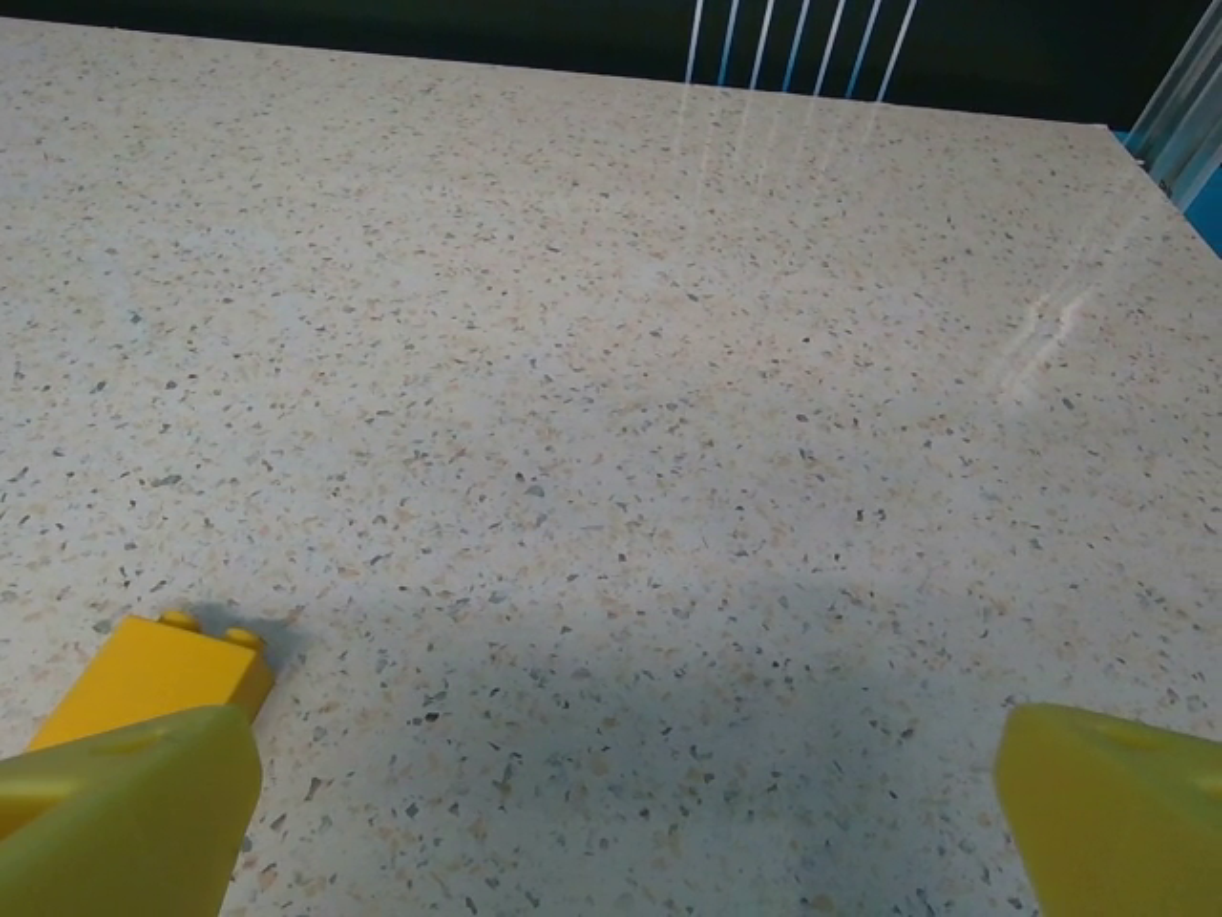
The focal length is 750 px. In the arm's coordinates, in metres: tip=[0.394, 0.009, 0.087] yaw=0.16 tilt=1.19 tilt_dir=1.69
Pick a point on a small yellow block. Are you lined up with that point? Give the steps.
Small yellow block: pixel (159, 667)
Going straight down, the gripper lands at: (585, 890)
Error right in the image ≈ -0.091 m
Error up in the image ≈ 0.036 m
Image right, in the arm's axes = (cos(yaw), sin(yaw)) = (cos(0.16), sin(0.16)) = (0.987, 0.159)
Image up, in the arm's axes = (-sin(yaw), cos(yaw)) = (-0.159, 0.987)
Move = error right * image right + error up * image up = -0.091 * (0.987, 0.159) + 0.036 * (-0.159, 0.987) = (-0.096, 0.021) m
Target = tip + move = (0.394, 0.009) + (-0.096, 0.021) = (0.298, 0.030) m
Distance to move = sqrt((-0.096)^2 + 0.021^2) = 0.098 m
Lined up (within 0.02 m)? 0.098 >= 0.02, so no
